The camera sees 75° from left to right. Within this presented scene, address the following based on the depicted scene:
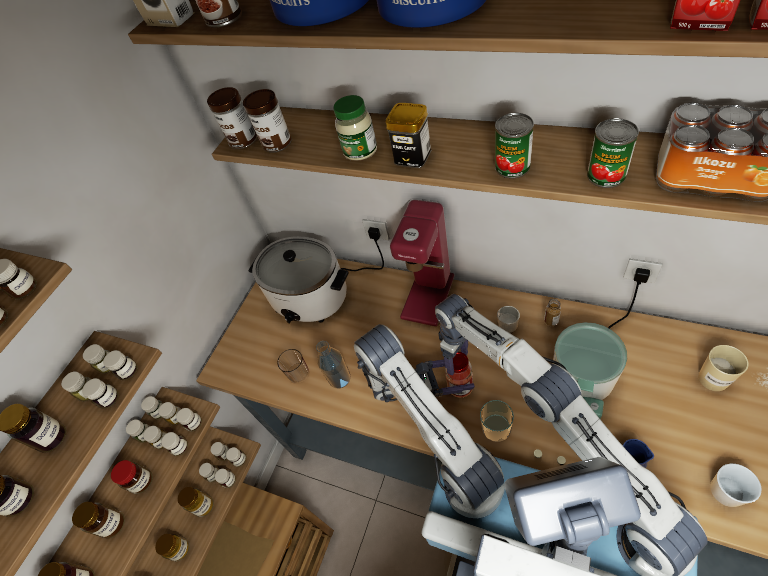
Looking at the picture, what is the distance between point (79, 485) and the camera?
1.358 metres

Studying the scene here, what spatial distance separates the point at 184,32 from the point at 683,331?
1508 mm

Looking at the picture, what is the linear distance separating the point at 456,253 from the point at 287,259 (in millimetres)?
552

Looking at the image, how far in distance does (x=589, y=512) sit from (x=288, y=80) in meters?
1.188

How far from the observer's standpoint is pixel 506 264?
1.601 metres

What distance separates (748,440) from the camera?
1.269 m

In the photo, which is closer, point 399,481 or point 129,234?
point 129,234

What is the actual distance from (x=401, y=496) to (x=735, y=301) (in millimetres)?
1484

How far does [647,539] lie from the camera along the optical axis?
901 millimetres

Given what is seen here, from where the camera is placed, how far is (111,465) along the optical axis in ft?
4.743

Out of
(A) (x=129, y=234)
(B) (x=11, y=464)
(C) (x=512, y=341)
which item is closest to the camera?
(C) (x=512, y=341)

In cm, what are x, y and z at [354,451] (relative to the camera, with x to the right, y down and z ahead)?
(-12.5, 69.2, 210.6)

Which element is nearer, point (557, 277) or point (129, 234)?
point (129, 234)

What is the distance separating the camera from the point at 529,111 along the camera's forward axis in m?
1.138

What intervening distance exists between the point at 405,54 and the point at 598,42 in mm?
518

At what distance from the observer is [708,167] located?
89.4 cm

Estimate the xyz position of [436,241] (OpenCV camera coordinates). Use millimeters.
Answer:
(157, -139, 1485)

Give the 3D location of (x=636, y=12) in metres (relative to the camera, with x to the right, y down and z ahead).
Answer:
(0.378, -0.412, 0.744)

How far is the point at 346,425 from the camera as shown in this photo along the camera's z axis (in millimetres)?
1479

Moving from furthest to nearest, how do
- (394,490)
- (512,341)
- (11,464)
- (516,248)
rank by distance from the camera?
(394,490) > (516,248) > (11,464) > (512,341)

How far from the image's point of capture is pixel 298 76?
4.220ft

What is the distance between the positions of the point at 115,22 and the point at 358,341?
0.976m

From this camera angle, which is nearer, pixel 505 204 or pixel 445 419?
pixel 445 419
